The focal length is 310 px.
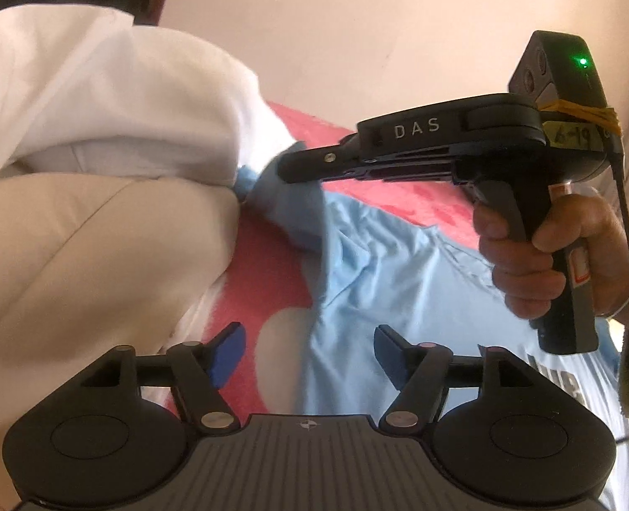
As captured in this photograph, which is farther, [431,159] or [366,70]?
[366,70]

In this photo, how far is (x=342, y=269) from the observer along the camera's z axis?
0.274 m

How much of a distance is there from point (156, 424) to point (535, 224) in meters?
0.187

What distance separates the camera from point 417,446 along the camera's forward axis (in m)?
0.052

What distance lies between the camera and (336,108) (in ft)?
4.613

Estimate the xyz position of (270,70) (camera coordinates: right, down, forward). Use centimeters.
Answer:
(-21.8, -92.6, 135.4)

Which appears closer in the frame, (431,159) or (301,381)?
(431,159)

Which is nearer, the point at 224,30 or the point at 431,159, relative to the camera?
the point at 431,159

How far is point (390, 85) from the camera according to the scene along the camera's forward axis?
129.1cm

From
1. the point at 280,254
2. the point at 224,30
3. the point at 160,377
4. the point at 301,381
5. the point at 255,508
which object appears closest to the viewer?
the point at 255,508

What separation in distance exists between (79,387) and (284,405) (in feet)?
0.411

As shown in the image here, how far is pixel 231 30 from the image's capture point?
1.257 m

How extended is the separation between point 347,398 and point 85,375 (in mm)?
151

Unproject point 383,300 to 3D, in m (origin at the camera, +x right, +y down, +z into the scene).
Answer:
(0.059, 0.038, 0.259)

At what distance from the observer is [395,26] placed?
1116 millimetres

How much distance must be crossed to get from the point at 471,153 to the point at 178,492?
157 millimetres

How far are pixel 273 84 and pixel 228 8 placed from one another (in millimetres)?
515

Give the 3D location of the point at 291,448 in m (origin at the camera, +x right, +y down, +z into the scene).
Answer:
(-0.004, 0.038, 0.053)

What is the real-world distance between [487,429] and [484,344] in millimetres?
262

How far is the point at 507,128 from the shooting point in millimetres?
102

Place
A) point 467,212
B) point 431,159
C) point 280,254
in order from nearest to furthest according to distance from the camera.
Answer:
point 431,159, point 280,254, point 467,212

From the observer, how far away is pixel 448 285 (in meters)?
0.328

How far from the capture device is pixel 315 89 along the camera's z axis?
1.376 metres
